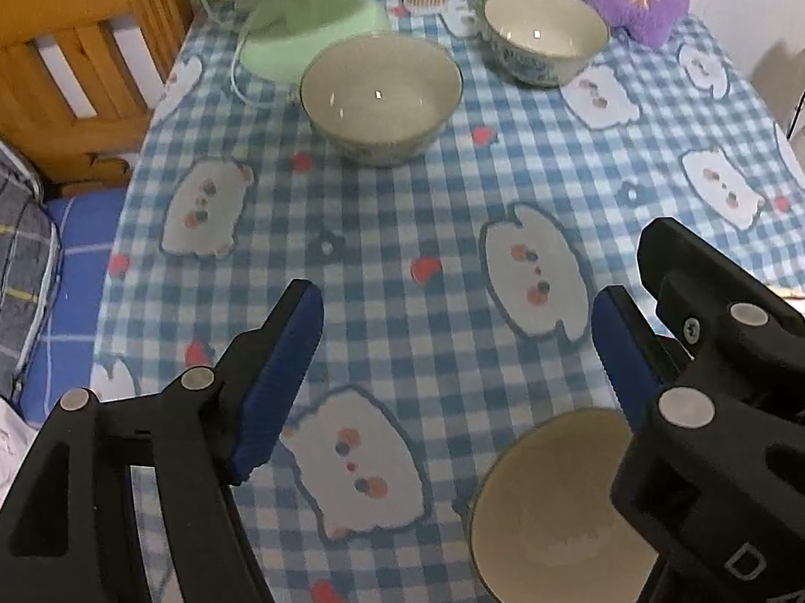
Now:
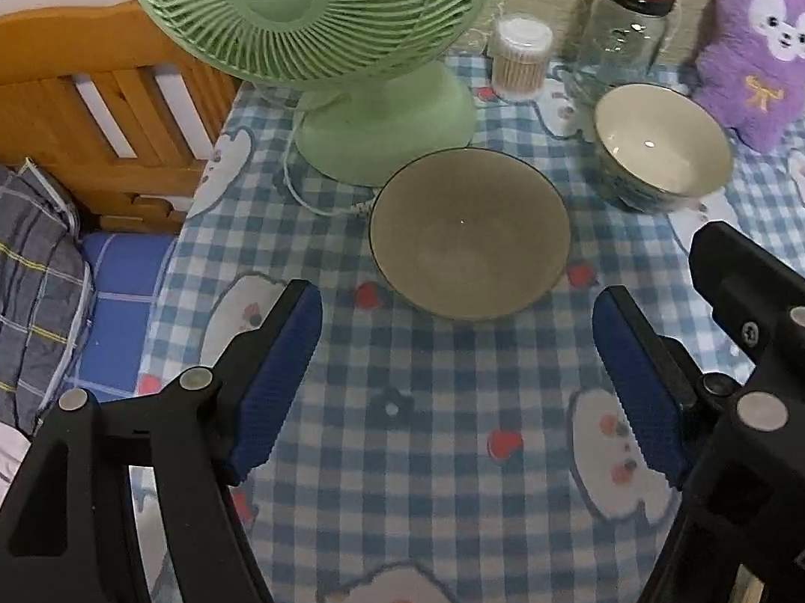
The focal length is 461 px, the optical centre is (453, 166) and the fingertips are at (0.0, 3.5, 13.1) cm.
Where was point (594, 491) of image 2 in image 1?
[511, 309]
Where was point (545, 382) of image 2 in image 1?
[457, 217]
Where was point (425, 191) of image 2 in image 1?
[346, 68]
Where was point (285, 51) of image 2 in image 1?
out of view
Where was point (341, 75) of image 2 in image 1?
out of view
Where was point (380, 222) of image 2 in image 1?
[310, 86]
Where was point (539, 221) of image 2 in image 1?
[438, 82]
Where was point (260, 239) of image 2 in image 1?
[213, 132]
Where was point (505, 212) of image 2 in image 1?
[415, 80]
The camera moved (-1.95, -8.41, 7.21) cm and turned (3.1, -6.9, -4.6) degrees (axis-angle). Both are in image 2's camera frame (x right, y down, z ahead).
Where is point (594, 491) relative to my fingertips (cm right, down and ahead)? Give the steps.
Same point in image 1: (511, 309)
Lens distortion: too large to triangulate
Depth ≈ 22.9 cm
Right of the camera ≈ 8.9 cm
Down from the camera ≈ 20.6 cm
From the fingertips = (right, down, depth) − fingertips = (8.9, 20.6, 22.9) − (0.0, 3.5, 13.1) = (8.9, 17.1, 9.8) cm
Between the fingers? no
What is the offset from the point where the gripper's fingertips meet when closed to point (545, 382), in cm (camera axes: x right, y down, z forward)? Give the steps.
Same point in image 1: (457, 217)
Lens distortion: too large to triangulate
Depth ≈ 28.0 cm
Right of the camera ≈ 6.1 cm
Down from the camera ≈ 14.4 cm
From the fingertips = (right, down, depth) − fingertips = (6.1, 14.4, 28.0) − (0.0, 3.5, 13.1) = (6.1, 10.9, 14.9) cm
Between the fingers? no
